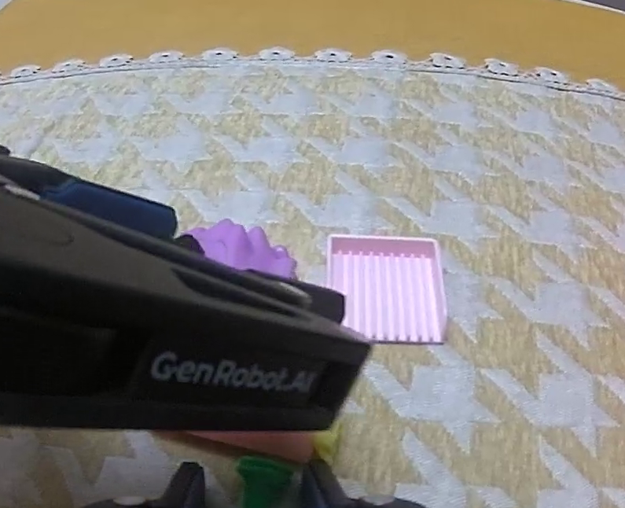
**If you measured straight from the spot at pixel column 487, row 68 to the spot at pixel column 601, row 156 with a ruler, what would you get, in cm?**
Best guess: 9.6 centimeters.

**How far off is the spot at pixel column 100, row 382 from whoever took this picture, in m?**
The depth is 0.065 meters.

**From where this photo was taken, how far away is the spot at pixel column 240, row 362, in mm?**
Close to 81 millimeters.

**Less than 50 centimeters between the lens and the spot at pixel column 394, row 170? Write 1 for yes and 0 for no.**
1

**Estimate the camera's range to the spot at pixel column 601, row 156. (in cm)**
Approximately 28.7 centimeters.

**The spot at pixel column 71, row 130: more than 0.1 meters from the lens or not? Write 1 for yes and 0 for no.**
1

